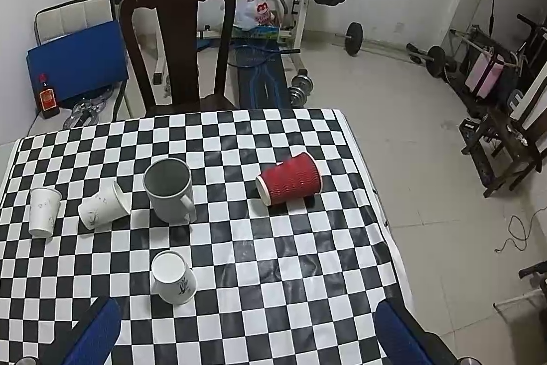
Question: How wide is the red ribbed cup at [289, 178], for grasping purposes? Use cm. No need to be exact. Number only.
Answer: 7

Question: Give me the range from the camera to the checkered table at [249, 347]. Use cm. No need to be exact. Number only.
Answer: 46

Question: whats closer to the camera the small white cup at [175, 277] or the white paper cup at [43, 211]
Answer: small white cup

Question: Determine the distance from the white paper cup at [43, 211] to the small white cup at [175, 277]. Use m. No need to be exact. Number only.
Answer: 0.31

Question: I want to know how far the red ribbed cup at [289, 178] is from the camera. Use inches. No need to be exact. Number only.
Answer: 22

